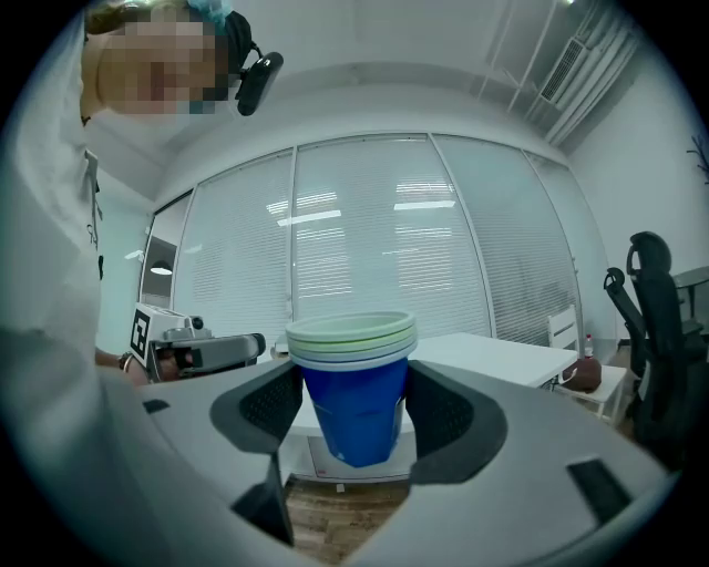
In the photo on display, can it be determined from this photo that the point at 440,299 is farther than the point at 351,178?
No

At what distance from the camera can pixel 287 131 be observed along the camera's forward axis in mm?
1145

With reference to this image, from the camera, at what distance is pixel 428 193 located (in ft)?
3.092

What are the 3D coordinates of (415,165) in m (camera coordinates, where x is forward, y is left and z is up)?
(0.997, -0.431, 0.781)

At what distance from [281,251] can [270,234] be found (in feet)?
0.510

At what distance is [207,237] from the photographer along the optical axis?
1.002 metres

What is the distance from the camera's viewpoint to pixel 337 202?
3.207ft

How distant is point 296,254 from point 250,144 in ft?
4.212

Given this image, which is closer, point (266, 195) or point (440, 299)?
point (440, 299)

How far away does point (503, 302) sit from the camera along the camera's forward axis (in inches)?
29.92

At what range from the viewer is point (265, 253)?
0.940 metres

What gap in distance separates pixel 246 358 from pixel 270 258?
0.895 metres

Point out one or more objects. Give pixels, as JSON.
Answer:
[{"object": "black chair", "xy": [653, 321]}]

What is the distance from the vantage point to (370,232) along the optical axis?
0.922 metres

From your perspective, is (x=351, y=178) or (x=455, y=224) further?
(x=351, y=178)

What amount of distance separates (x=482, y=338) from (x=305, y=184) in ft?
4.323

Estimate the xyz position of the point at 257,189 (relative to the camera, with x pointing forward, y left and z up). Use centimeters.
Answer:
(105.1, 70.9, 64.8)

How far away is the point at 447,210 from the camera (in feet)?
2.980
